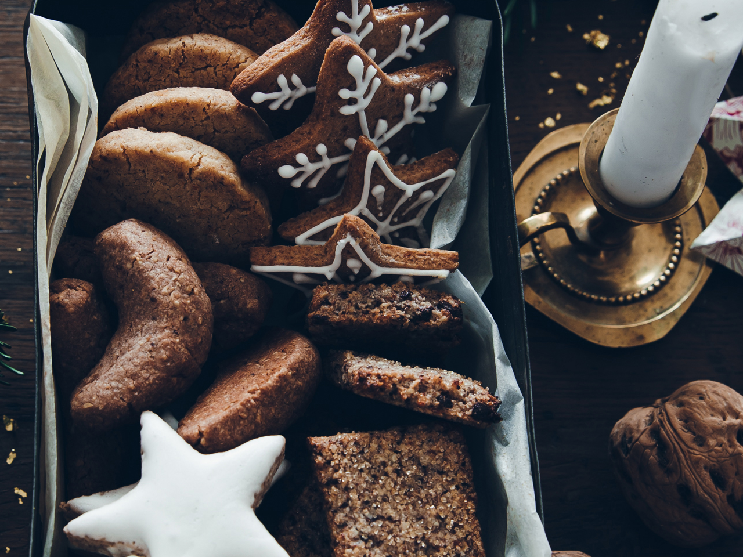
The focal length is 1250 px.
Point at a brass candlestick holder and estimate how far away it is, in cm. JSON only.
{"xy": [608, 242], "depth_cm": 33.5}
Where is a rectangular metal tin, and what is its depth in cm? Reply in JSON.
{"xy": [502, 299], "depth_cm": 30.2}
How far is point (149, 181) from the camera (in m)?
0.301
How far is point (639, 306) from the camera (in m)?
0.341
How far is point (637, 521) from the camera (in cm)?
33.4
